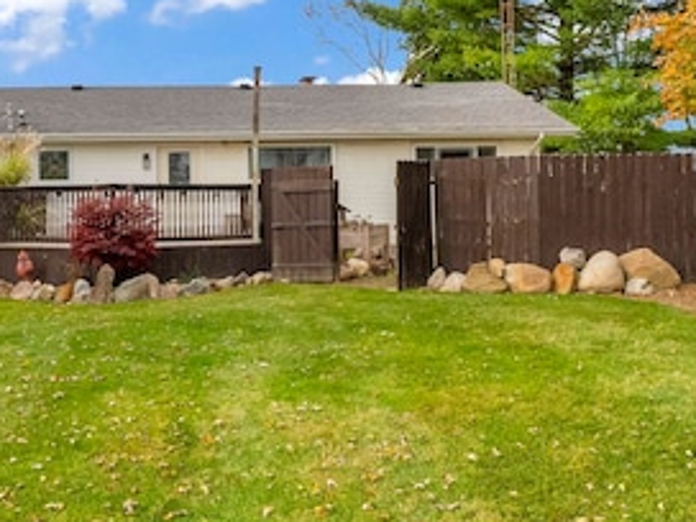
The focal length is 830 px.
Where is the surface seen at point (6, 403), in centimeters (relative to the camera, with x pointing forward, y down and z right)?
(551, 99, -236)

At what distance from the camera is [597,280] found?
1064 centimetres

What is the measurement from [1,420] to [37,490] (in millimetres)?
1254

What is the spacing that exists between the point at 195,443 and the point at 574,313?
16.8 feet

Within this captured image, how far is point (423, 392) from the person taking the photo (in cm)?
580

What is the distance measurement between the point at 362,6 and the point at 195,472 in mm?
23989

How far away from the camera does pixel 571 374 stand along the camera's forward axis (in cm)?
625

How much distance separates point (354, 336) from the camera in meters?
7.67

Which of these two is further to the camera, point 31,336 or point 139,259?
point 139,259

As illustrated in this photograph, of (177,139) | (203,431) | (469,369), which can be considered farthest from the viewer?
(177,139)

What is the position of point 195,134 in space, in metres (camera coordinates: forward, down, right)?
(17.18, -2.69, -3.24)

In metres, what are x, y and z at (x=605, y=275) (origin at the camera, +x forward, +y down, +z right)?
(10.67, 0.13, 2.95)

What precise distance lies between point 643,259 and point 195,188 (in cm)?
587

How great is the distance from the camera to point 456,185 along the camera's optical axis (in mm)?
11438

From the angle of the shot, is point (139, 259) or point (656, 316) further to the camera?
point (139, 259)

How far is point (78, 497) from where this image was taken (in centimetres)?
399

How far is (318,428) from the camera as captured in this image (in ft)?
16.6

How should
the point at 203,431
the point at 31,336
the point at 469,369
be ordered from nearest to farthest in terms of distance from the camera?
the point at 203,431
the point at 469,369
the point at 31,336

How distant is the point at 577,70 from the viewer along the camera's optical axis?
2501 centimetres

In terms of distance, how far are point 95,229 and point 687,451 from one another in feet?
26.0

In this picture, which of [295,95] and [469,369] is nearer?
[469,369]

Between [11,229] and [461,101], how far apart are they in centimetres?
1158

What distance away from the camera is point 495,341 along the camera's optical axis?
7441 millimetres
